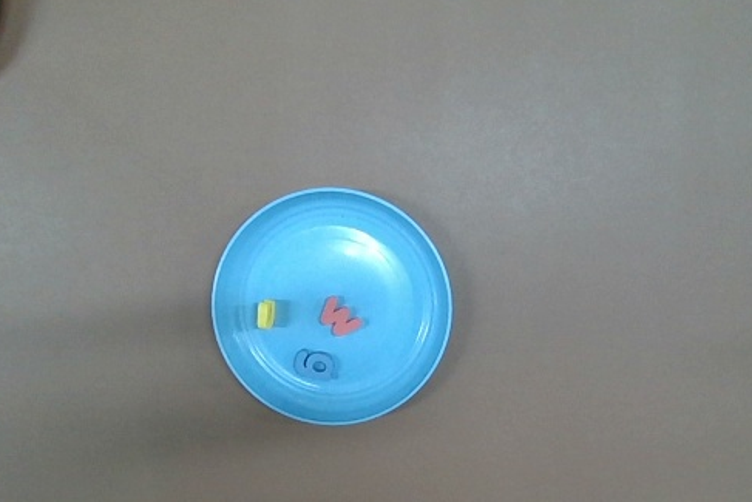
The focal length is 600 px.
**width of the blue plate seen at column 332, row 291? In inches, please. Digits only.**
7.8

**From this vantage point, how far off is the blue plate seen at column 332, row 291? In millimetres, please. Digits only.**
507

